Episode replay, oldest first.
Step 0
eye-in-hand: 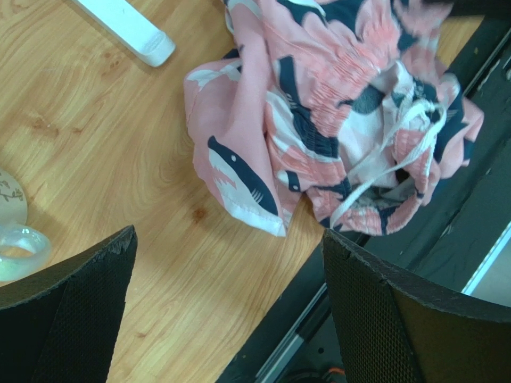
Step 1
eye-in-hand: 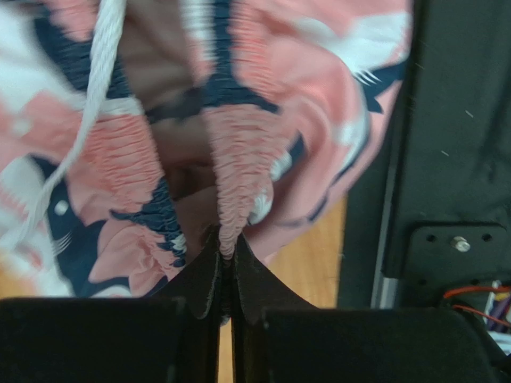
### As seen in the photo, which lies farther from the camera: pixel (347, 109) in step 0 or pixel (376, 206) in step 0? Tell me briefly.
Pixel (376, 206) in step 0, I'd say.

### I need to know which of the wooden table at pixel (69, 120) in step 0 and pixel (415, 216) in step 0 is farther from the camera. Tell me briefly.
The more distant is pixel (415, 216) in step 0.

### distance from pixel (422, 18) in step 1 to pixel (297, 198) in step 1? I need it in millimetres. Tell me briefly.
152 mm

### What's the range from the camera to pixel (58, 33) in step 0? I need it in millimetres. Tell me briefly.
It's 315 mm away.

